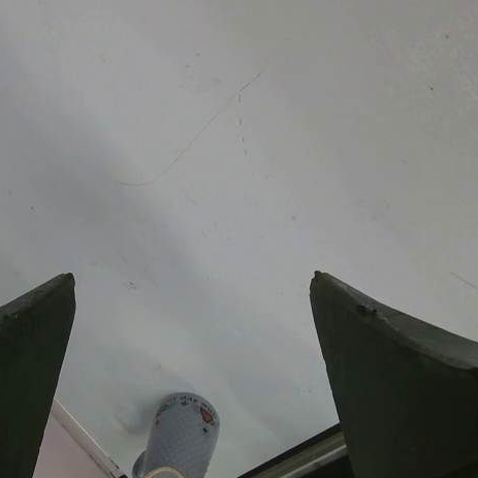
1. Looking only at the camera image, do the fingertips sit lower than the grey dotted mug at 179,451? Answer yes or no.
No.
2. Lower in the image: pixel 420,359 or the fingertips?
Pixel 420,359.
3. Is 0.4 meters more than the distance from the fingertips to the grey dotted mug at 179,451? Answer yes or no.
Yes.
